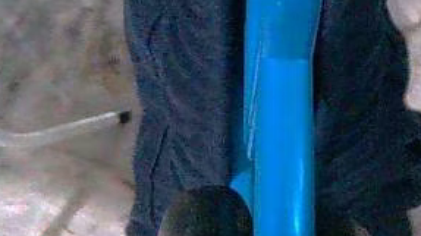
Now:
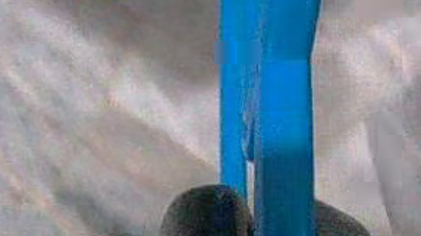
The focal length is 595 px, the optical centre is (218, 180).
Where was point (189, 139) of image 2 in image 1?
out of view
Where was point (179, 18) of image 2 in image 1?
hidden
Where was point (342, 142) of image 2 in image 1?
out of view
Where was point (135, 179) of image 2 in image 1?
out of view
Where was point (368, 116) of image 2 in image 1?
out of view
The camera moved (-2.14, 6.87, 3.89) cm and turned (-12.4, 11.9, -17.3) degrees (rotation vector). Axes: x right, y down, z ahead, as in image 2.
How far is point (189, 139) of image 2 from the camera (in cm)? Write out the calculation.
In image 1: out of view, so can't triangulate
Depth by eye ≈ 83.9 cm
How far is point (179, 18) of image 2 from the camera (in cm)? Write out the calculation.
In image 1: hidden, so can't triangulate
Depth by eye ≈ 90.3 cm
